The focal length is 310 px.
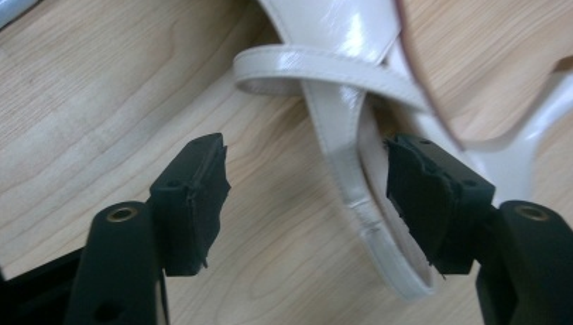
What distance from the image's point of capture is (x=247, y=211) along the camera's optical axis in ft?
0.498

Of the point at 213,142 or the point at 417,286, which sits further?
the point at 417,286

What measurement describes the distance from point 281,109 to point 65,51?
10.9cm

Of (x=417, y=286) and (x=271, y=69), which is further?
(x=417, y=286)

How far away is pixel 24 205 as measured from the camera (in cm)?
14.3

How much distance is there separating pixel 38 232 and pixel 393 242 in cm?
16.3

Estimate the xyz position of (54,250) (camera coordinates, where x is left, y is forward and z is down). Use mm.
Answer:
(110, 143, 42)

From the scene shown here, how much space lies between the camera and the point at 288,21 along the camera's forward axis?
0.345ft

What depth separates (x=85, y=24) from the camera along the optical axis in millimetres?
149

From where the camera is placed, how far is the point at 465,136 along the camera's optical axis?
0.163 m

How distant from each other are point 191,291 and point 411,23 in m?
0.180

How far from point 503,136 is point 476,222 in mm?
113

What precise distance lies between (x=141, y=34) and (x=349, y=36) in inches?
4.18

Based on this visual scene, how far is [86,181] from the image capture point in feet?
0.479

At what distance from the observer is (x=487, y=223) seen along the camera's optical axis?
0.073 m

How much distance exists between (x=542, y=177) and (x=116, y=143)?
0.735 feet

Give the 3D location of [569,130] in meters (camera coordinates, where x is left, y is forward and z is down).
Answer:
(-0.157, 0.168, -0.018)

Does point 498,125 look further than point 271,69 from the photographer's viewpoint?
Yes

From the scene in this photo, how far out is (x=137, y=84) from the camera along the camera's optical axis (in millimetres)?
150

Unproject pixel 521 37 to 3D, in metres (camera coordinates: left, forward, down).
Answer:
(-0.131, 0.169, -0.070)

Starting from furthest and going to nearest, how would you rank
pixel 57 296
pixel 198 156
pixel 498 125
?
pixel 498 125 > pixel 198 156 > pixel 57 296

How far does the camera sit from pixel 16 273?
0.464 ft

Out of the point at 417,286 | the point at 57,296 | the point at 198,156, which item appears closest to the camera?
the point at 57,296
